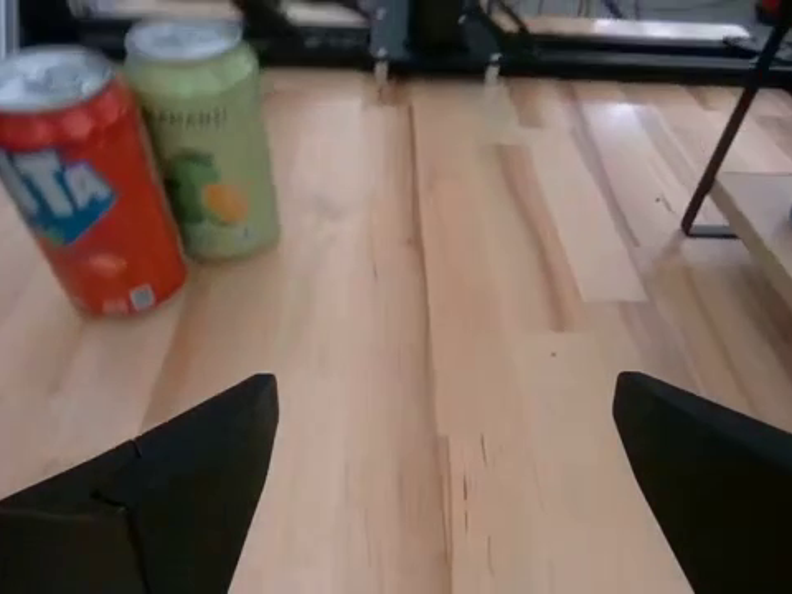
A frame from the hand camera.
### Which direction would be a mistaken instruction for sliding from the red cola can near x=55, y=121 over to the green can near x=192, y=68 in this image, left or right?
left

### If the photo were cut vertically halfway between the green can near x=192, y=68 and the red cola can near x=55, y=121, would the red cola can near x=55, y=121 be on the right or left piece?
left

